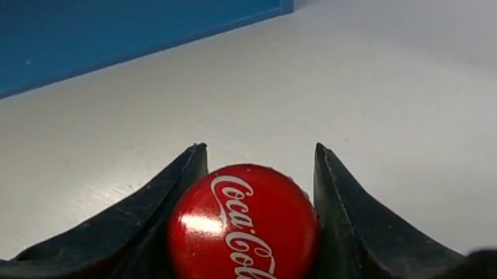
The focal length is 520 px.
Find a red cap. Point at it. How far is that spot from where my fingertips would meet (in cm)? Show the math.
Where the fingertips would meet: pixel (259, 160), depth ≈ 14.9 cm
Red cap: pixel (243, 229), depth ≈ 9.8 cm
Forward = object depth − fingertip depth = 9.8 − 14.9 = -5.1 cm
Right of the fingertips ≈ -0.1 cm
Down from the fingertips ≈ 0.7 cm
Distance = √(forward² + right² + down²) = √((-5.1)² + (-0.1)² + 0.7²) = 5.1 cm
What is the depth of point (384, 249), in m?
0.077
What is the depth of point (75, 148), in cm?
39.2
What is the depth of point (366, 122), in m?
0.394
